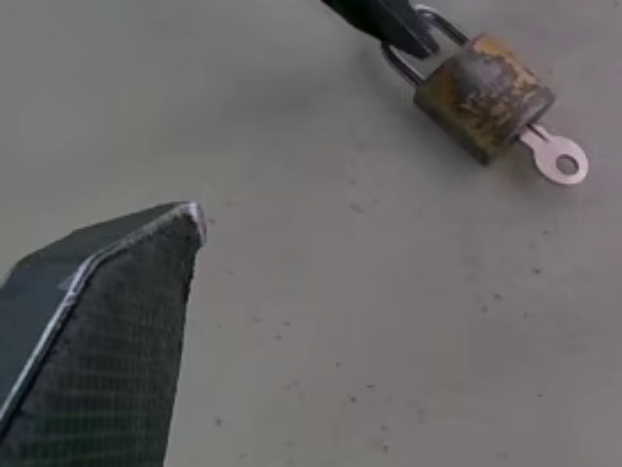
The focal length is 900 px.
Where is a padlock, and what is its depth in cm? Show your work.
Pixel: (482, 96)
Edge pixels: (459, 141), (526, 66)
Apparent size = sqrt((526 - 459)^2 + (141 - 66)^2) = 101 px
Actual size: about 2.4 cm
Depth = focal length * actual size / apparent size = 900 * 2.4 / 101 = 21.4 cm
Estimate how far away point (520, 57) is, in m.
0.221
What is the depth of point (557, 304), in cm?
19.5
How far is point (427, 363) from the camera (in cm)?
18.5
